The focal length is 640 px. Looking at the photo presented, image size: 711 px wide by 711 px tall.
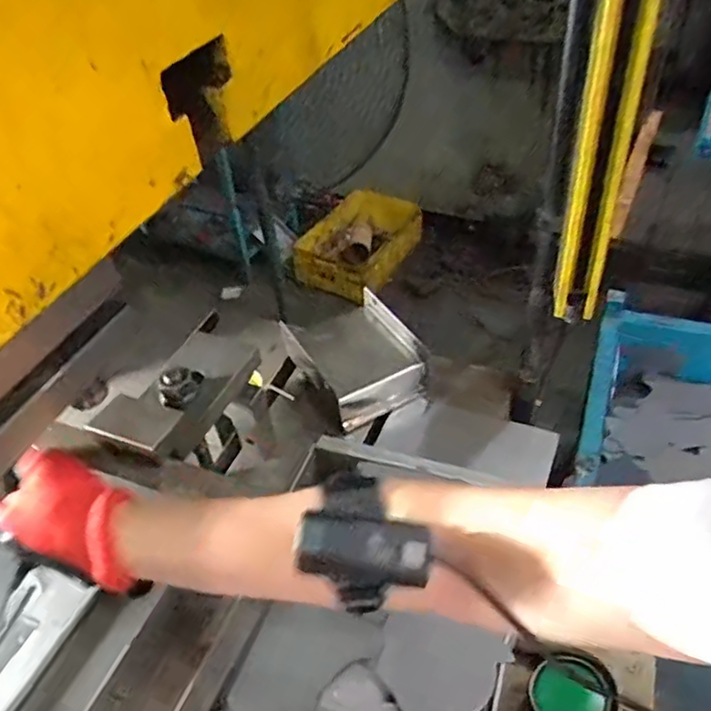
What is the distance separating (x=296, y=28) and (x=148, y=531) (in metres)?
0.28

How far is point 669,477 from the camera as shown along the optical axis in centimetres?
133.9

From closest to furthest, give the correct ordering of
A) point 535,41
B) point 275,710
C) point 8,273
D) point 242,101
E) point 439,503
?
point 8,273 → point 242,101 → point 439,503 → point 275,710 → point 535,41

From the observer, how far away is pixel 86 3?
177mm

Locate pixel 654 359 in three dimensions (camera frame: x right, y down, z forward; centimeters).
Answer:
(69.0, 0.9, 147.3)

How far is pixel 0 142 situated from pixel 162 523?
27.0cm

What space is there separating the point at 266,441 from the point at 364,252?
2141 millimetres

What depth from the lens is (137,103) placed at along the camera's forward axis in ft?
0.67

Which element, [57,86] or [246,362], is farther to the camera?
[246,362]

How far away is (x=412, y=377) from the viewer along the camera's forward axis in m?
0.83

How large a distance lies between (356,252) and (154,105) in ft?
8.83

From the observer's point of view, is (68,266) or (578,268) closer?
(68,266)

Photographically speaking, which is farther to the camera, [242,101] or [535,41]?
[535,41]

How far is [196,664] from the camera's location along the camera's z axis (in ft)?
1.50

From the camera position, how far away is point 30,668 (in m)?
0.41

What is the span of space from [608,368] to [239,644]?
4.051ft

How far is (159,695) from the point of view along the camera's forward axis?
1.444 ft

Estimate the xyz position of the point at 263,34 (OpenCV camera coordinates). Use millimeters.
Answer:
(-38, -132, 263)

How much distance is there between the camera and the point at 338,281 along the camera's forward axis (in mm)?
2645

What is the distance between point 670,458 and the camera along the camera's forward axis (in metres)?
1.35

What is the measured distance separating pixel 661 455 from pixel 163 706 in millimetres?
1217

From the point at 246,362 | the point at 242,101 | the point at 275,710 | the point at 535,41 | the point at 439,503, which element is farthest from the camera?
the point at 535,41

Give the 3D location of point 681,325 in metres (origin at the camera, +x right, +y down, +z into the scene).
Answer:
(0.728, -0.066, 1.428)
